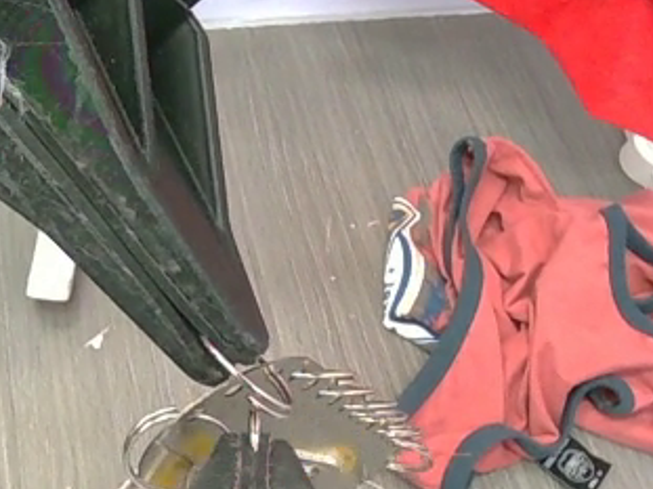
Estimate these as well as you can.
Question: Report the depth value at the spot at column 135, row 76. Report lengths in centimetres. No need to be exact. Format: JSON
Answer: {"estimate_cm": 15}

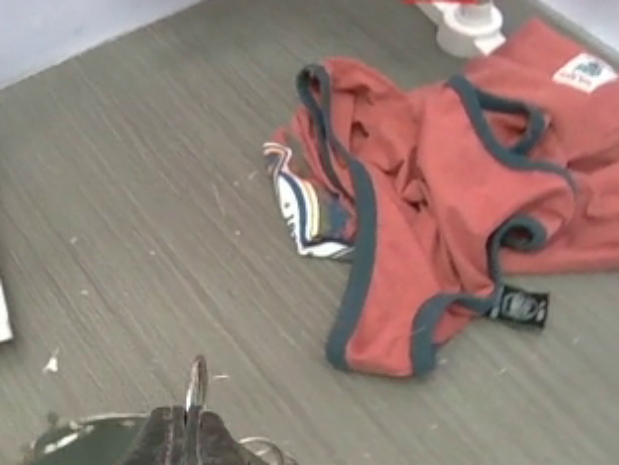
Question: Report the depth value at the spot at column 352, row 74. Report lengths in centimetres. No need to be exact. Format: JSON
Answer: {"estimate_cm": 70}

